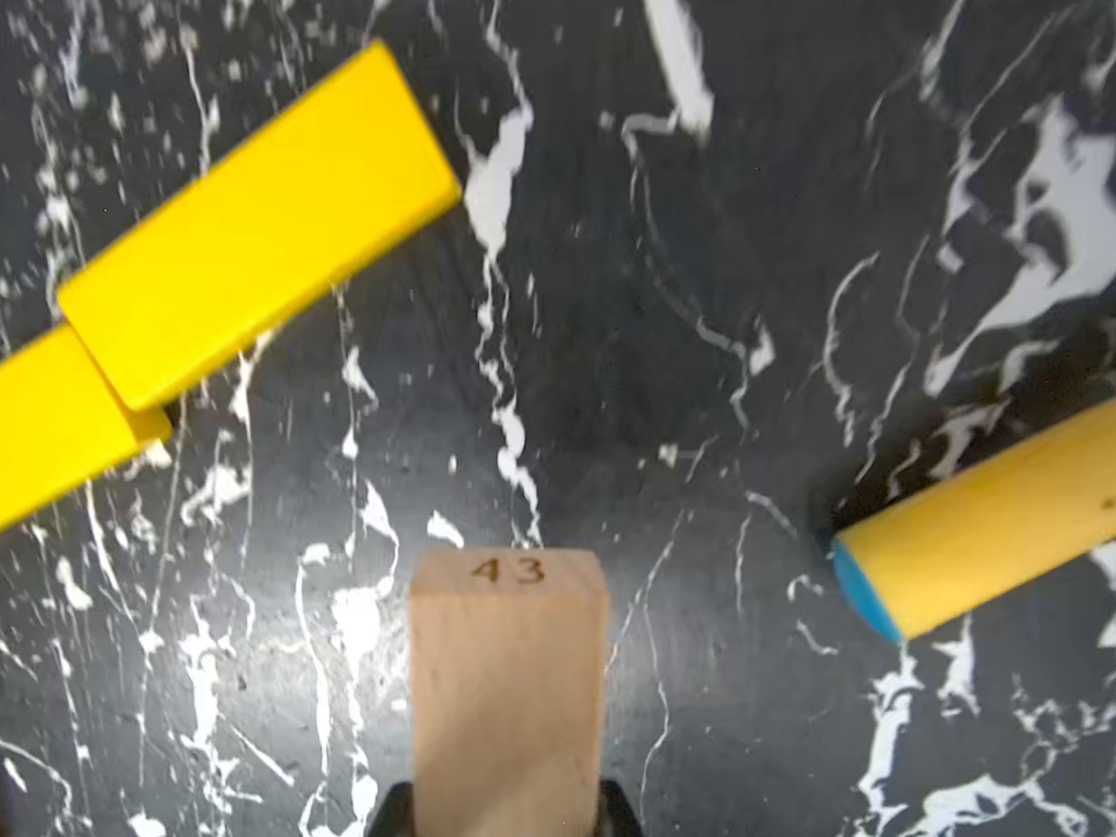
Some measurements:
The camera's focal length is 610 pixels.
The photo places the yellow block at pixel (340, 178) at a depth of 13 cm.
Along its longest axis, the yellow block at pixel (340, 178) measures 9 cm.
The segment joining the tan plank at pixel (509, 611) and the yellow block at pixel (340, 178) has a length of 10 cm.
